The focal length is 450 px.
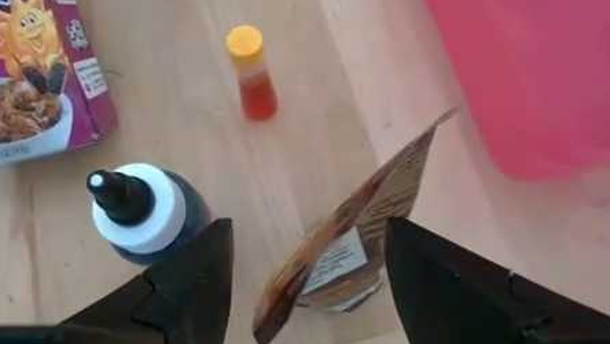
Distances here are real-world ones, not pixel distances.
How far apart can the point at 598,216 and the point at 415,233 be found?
17.7 centimetres

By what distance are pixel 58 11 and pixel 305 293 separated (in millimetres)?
168

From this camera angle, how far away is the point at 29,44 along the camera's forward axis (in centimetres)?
19.2

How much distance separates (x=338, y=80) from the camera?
253mm

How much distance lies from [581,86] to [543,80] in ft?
0.064

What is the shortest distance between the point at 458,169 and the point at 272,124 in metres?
0.100

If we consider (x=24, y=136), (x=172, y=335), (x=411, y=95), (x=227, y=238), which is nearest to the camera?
(x=172, y=335)

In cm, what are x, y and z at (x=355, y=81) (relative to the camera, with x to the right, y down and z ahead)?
(2.7, -5.1, 25.2)

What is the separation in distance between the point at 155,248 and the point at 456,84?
0.187 m

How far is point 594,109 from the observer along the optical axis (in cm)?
24.6

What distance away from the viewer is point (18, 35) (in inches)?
7.46

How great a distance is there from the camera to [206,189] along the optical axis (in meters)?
0.234

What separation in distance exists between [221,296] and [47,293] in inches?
6.90

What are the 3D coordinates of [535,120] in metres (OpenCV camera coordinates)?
(0.091, -0.021, 0.185)

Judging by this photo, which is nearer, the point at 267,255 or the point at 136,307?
the point at 136,307

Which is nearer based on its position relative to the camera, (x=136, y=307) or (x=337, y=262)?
(x=136, y=307)

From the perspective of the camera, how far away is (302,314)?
8.44 inches

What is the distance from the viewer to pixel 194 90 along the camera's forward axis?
25.2 cm

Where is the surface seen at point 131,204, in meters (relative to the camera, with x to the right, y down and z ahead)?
(-0.050, 0.009, 0.124)

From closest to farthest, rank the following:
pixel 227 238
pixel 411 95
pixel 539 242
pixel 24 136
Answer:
1. pixel 227 238
2. pixel 24 136
3. pixel 539 242
4. pixel 411 95

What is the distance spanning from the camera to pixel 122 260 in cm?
22.2

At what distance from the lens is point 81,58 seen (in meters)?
0.208
